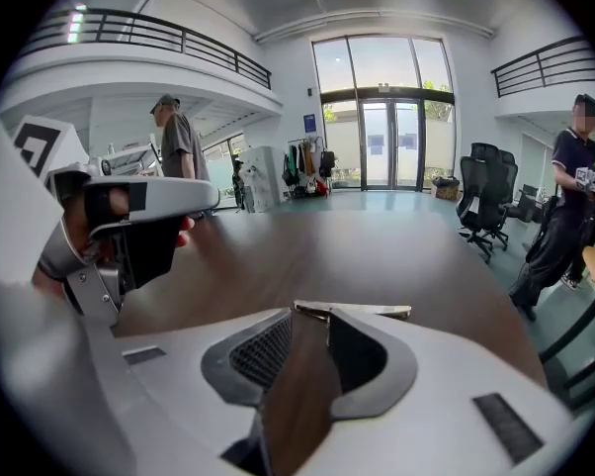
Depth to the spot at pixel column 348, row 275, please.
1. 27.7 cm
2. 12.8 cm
1.
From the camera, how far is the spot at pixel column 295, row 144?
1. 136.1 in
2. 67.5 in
1.
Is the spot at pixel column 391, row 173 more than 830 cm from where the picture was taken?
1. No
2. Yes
1.
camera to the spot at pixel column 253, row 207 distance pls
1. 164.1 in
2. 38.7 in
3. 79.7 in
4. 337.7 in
1.
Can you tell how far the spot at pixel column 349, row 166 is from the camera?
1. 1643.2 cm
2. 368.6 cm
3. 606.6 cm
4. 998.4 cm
2.
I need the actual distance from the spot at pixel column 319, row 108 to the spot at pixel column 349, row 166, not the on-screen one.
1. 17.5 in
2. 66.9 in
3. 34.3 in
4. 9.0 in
2.
